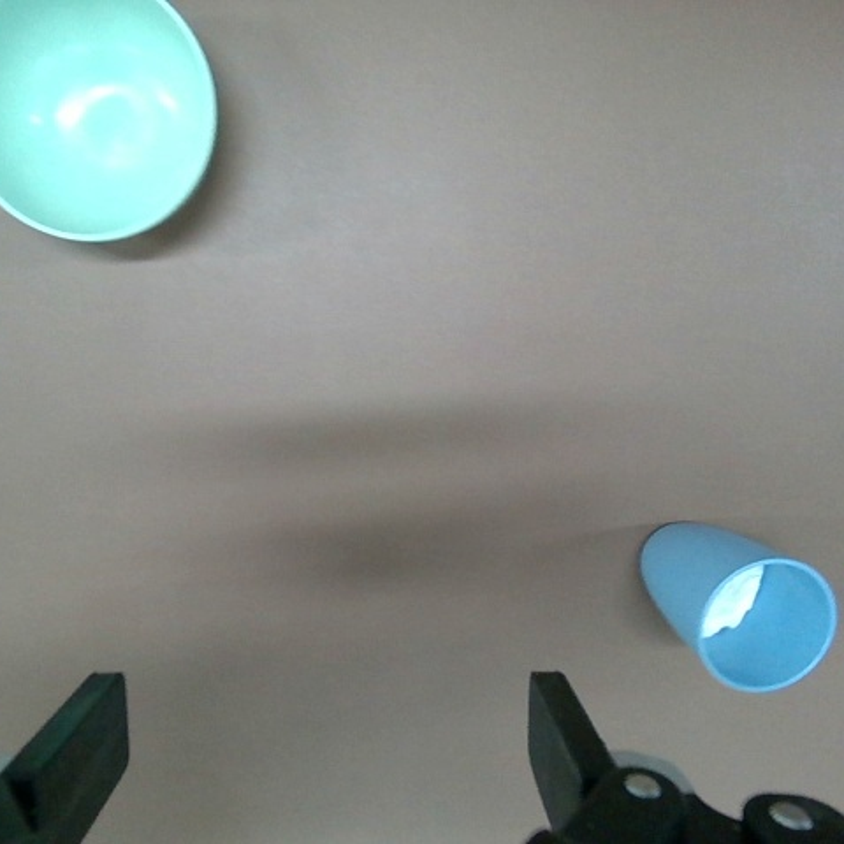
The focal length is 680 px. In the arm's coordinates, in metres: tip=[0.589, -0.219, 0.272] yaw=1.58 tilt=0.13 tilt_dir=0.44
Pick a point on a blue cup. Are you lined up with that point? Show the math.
Blue cup: pixel (748, 607)
Spot straight below the gripper: (333, 437)
Offset right in the picture ~ 0.270 m
Offset up in the picture ~ -0.115 m
Picture right, in the arm's axes = (cos(yaw), sin(yaw)) = (cos(1.58), sin(1.58)) = (-0.009, 1.000)
Picture up, in the arm's axes = (-sin(yaw), cos(yaw)) = (-1.000, -0.009)
Move = offset right * picture right + offset up * picture up = 0.270 * (-0.009, 1.000) + (-0.115) * (-1.000, -0.009) = (0.113, 0.271) m
Goal = tip + move = (0.589, -0.219) + (0.113, 0.271) = (0.702, 0.052) m
Distance to move = sqrt(0.113**2 + 0.271**2) = 0.294 m
Lined up (within 0.02 m)? 0.294 >= 0.02, so no
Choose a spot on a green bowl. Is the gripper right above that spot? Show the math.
Green bowl: pixel (80, 101)
Spot straight below the gripper: (333, 437)
Offset right in the picture ~ -0.138 m
Offset up in the picture ~ 0.201 m
Picture right, in the arm's axes = (cos(yaw), sin(yaw)) = (cos(1.58), sin(1.58)) = (-0.009, 1.000)
Picture up, in the arm's axes = (-sin(yaw), cos(yaw)) = (-1.000, -0.009)
Move = offset right * picture right + offset up * picture up = -0.138 * (-0.009, 1.000) + 0.201 * (-1.000, -0.009) = (-0.200, -0.140) m
Goal = tip + move = (0.589, -0.219) + (-0.200, -0.140) = (0.389, -0.359) m
Distance to move = sqrt((-0.200)**2 + (-0.140)**2) = 0.244 m
Lined up (within 0.02 m)? 0.244 >= 0.02, so no
